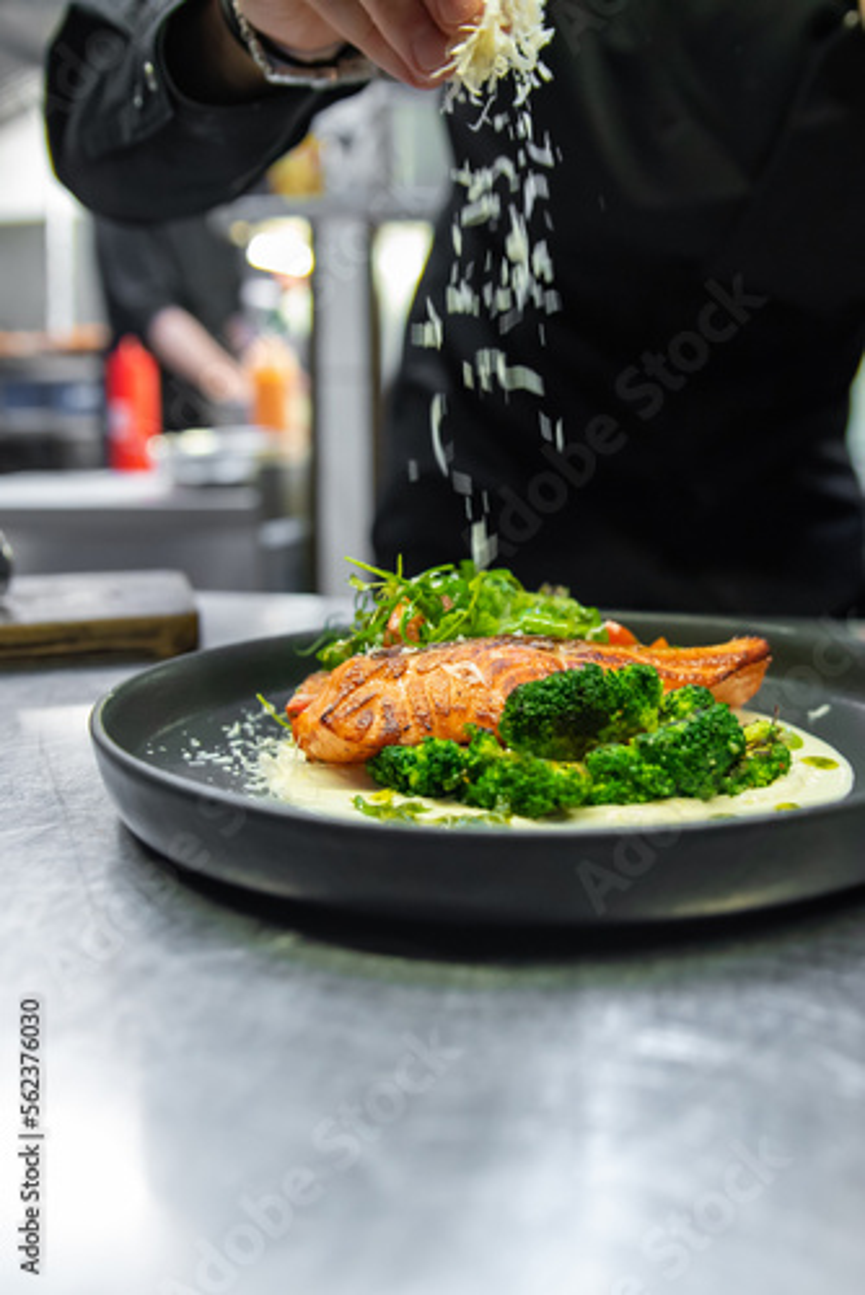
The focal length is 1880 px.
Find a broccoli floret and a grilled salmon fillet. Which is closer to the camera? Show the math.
Broccoli floret: pixel (483, 775), depth ≈ 57.0 cm
Grilled salmon fillet: pixel (480, 685), depth ≈ 63.1 cm
Depths: 57.0 < 63.1
Closer to the camera: broccoli floret
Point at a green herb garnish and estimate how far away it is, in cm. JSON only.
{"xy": [454, 609], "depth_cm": 69.8}
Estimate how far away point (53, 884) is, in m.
0.54
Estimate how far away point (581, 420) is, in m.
0.91
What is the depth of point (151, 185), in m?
0.94
